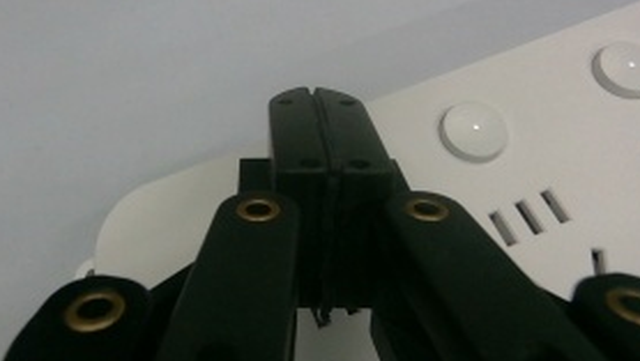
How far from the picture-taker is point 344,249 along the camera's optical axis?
0.269 ft

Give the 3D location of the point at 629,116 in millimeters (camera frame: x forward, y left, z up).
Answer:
(121, -71, 15)

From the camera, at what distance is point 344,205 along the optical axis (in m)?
0.079

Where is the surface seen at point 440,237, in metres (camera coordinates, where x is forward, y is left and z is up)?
(0.069, -0.016, -0.008)

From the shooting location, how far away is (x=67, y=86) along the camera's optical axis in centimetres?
15.5

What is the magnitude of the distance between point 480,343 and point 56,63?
15.9cm

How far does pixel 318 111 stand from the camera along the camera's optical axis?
0.098m

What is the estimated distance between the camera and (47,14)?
6.59 inches

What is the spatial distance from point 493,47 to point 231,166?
4.01 inches

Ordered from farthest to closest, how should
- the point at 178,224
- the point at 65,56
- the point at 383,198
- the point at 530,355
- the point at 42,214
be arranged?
the point at 65,56, the point at 42,214, the point at 178,224, the point at 383,198, the point at 530,355

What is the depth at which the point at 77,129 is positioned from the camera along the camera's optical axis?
148mm

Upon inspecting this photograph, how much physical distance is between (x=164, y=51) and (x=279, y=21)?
40mm

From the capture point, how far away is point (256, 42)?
0.537 feet

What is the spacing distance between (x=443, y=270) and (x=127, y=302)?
0.039 metres

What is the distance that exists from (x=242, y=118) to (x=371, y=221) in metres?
0.083

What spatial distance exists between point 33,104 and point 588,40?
161 millimetres

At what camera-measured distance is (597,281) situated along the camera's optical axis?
6.4 centimetres

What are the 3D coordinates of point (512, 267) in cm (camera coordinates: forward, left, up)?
(6.4, -2.3, -1.1)

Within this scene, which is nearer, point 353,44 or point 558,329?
point 558,329

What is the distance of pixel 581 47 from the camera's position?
12.9 cm

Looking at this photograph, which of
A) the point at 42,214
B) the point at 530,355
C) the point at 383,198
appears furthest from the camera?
the point at 42,214

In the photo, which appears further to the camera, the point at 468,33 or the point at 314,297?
the point at 468,33

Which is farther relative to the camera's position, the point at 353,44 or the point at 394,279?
the point at 353,44
